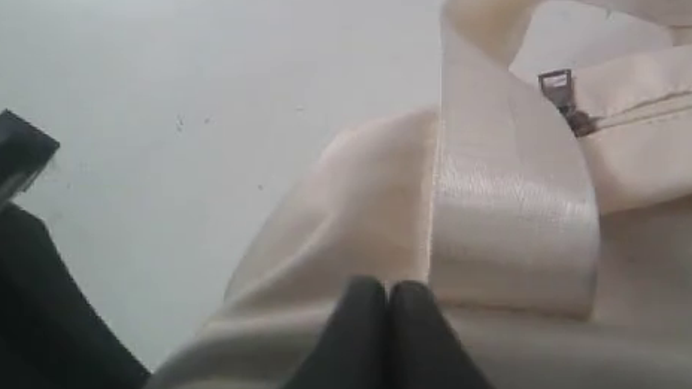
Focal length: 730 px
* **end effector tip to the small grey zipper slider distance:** 5.7 inches
